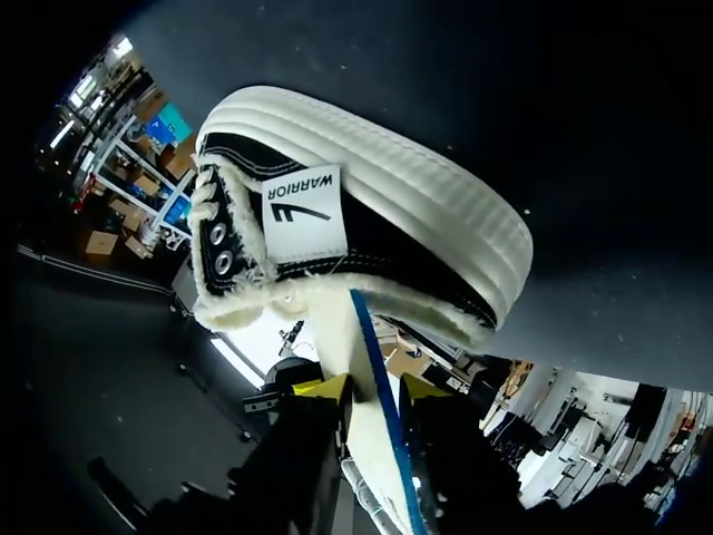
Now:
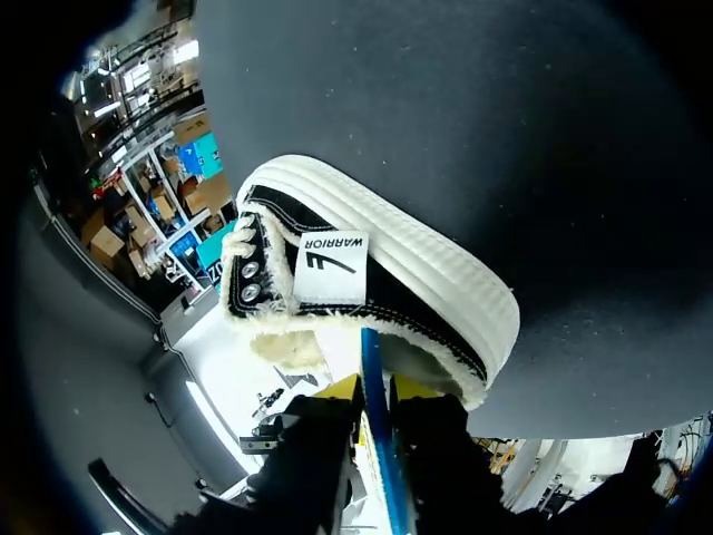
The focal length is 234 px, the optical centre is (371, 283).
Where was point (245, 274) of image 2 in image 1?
[214, 240]
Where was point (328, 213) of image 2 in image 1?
[290, 147]
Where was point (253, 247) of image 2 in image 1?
[216, 206]
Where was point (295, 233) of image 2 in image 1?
[257, 178]
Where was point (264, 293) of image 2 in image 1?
[238, 261]
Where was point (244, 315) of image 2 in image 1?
[222, 294]
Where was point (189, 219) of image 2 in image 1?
[176, 184]
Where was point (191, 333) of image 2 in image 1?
hidden
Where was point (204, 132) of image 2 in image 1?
[165, 101]
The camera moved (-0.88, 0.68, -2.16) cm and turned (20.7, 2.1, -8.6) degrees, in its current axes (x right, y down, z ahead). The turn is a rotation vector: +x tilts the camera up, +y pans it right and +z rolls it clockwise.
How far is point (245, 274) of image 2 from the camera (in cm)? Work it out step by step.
Same point in image 1: (214, 240)
Lens distortion: too large to triangulate
Depth ≈ 11.6 cm
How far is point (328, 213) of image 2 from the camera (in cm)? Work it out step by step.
Same point in image 1: (290, 147)
Lens distortion: too large to triangulate
Depth ≈ 12.0 cm
